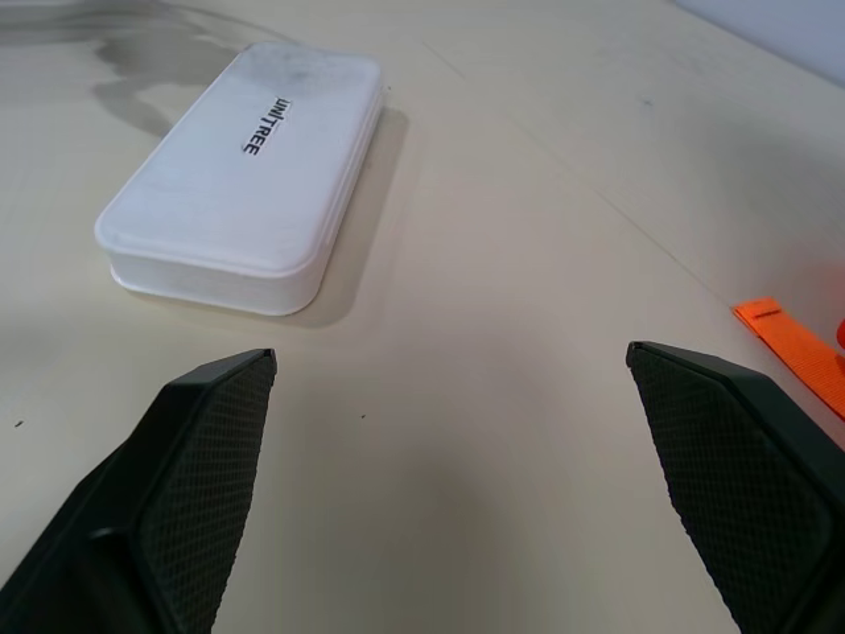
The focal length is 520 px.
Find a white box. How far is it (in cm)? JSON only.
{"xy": [227, 218], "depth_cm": 18.1}
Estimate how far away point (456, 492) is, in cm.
15.7
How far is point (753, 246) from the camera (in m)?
0.276
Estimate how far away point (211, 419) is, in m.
0.072
